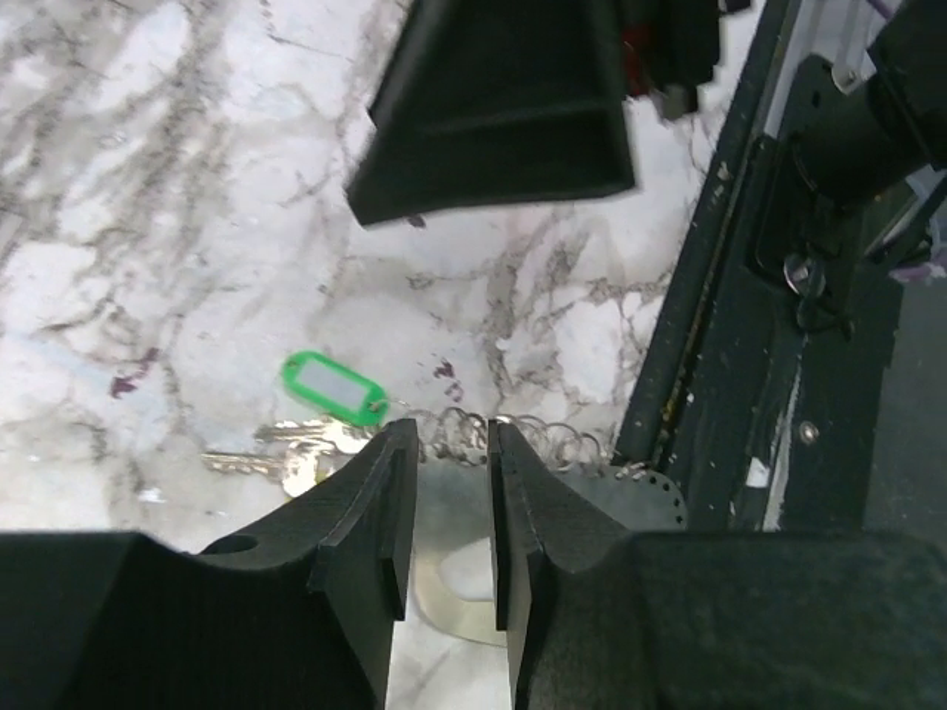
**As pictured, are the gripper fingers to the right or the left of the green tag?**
Right.

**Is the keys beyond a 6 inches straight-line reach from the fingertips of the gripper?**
No.

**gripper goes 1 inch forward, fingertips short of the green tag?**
Yes.

